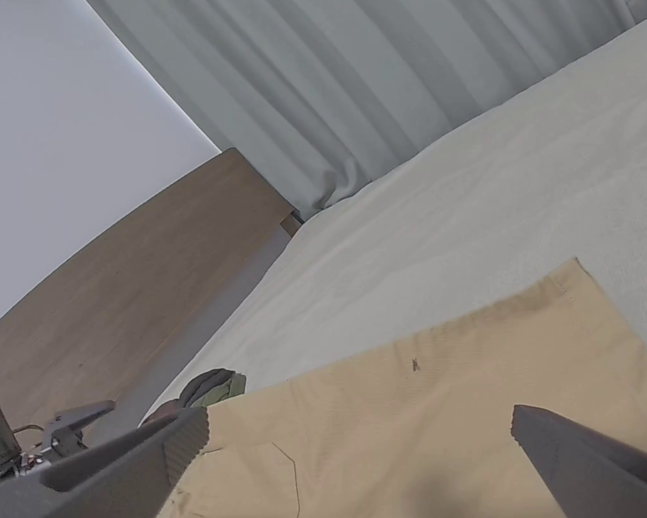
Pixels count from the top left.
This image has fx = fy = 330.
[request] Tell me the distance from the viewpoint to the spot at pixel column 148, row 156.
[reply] ~120.5 cm.
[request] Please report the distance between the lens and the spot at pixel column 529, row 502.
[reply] ~12.0 cm.
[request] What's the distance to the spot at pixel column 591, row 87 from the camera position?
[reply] ~43.6 cm.
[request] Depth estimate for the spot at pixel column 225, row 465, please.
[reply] ~30.3 cm.
